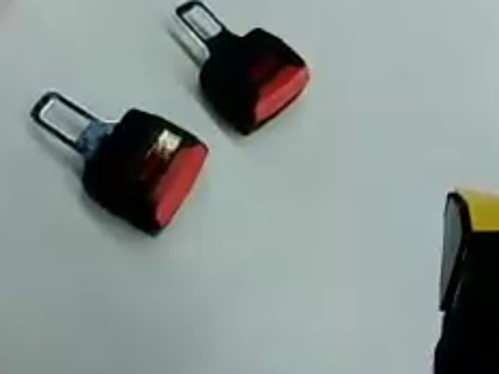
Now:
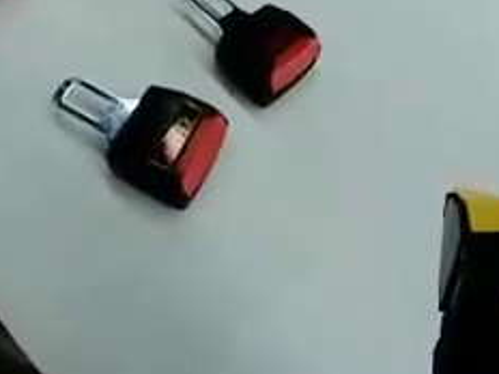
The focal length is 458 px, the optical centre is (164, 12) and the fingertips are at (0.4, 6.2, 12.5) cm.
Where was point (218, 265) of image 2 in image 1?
[191, 291]
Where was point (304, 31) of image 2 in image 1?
[293, 59]
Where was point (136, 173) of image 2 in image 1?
[110, 196]
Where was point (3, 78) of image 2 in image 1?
out of view
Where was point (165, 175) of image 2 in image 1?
[140, 201]
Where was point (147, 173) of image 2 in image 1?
[121, 197]
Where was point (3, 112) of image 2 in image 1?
out of view
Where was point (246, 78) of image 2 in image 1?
[229, 105]
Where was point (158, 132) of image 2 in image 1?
[135, 157]
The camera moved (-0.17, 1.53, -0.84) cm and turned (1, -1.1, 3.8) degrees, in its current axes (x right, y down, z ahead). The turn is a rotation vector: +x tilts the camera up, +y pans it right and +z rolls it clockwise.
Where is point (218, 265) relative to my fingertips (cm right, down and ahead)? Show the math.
Same point in image 1: (191, 291)
Lens distortion: too large to triangulate
Depth ≈ 20.0 cm
Right of the camera ≈ 2.7 cm
Down from the camera ≈ 12.5 cm
Offset = (right, down, depth) − fingertips = (2.7, 12.5, 20.0) − (0.4, 6.2, 12.5) = (2.3, 6.3, 7.5) cm
Between the fingers? no
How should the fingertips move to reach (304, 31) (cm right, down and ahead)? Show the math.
Same point in image 1: (293, 59)
Lens distortion: small
Without the rotation = (293, 59) rotated by (-1, 1.1, -3.8) degrees = (306, 58)
Parallax in y = 58 − 31 = 27 px
Pixels from centre = 58 − 12 = 46 px
Depth = (focal length × move down − pixels from centre × move ahead) / parallax = (458 × 1.53 − 46 × (-0.84)) / 27 = (700.74 − (-38.64)) / 27 = 739.38 / 27 = 27.4 cm
Right of the camera ≈ 8.7 cm
Down from the camera ≈ 1.2 cm
Offset = (right, down, depth) − fingertips = (8.7, 1.2, 27.4) − (0.4, 6.2, 12.5) = (8.3, -5.0, 14.9) cm
Between the fingers? no
